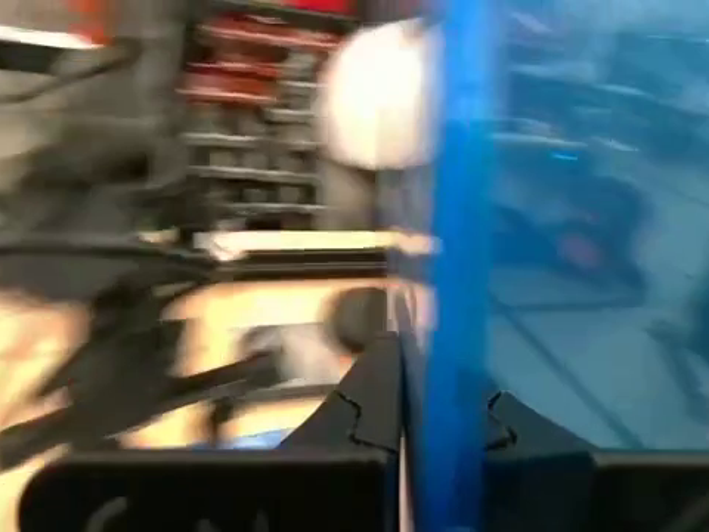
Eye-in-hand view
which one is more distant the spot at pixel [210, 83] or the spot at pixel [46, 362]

spot at pixel [210, 83]

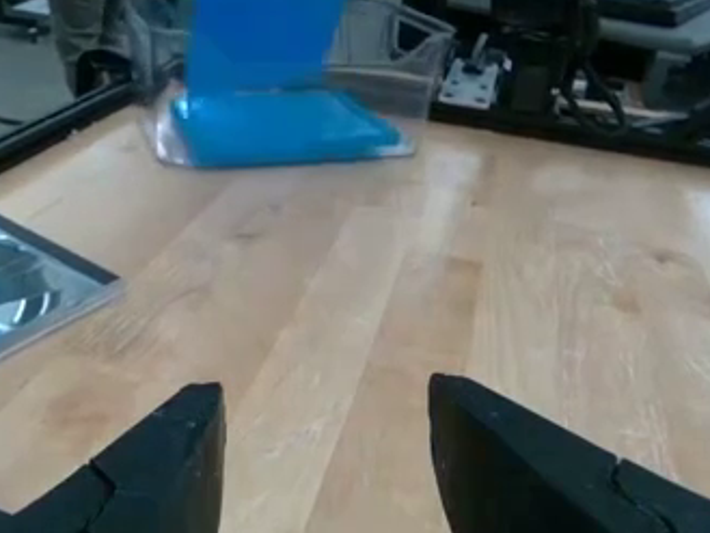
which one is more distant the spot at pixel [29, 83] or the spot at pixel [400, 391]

spot at pixel [29, 83]

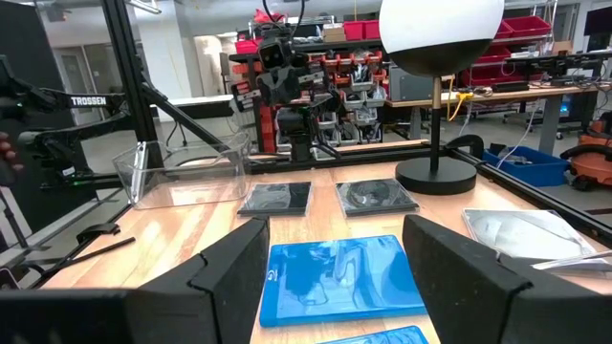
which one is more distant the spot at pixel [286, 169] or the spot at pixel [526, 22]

spot at pixel [526, 22]

